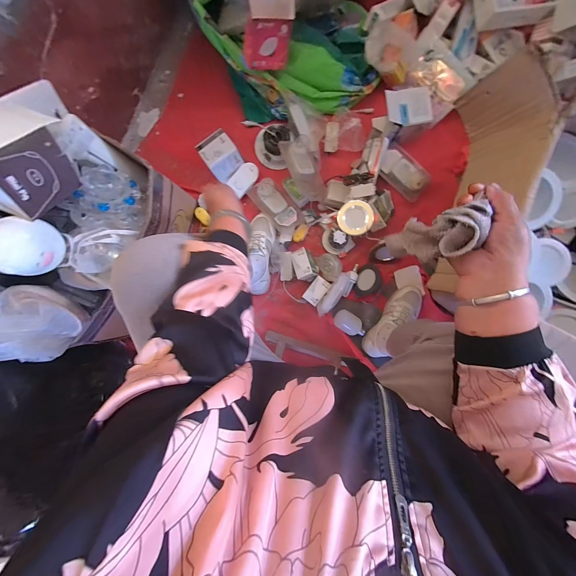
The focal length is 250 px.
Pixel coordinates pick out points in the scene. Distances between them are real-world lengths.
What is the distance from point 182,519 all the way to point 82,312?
0.504 meters

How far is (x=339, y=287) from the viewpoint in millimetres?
690

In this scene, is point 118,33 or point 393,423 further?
point 118,33

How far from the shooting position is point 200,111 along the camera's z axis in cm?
79.9

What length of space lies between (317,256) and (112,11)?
0.795 metres

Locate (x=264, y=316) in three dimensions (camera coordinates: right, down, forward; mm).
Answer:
(-74, 91, 781)

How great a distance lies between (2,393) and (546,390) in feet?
3.090

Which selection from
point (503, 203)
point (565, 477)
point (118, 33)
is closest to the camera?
point (565, 477)

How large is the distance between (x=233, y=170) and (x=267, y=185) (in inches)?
4.38

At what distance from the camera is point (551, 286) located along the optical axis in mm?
590

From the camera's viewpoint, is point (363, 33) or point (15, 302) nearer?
point (15, 302)

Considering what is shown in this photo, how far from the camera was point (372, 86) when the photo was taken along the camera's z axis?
0.735 metres

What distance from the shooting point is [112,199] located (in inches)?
19.74

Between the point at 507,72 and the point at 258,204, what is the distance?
0.584 metres

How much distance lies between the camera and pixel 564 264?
582 millimetres

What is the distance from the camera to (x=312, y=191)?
712 mm

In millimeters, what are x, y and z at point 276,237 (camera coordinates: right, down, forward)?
(-35, -156, 765)

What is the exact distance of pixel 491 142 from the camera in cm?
51.4

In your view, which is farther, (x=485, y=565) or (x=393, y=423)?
(x=393, y=423)

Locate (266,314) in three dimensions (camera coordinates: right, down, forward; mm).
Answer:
(-67, 84, 780)

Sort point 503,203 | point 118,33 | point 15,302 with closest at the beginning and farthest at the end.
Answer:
point 503,203 < point 15,302 < point 118,33

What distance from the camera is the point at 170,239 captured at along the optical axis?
346 mm

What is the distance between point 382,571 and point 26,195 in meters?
0.597
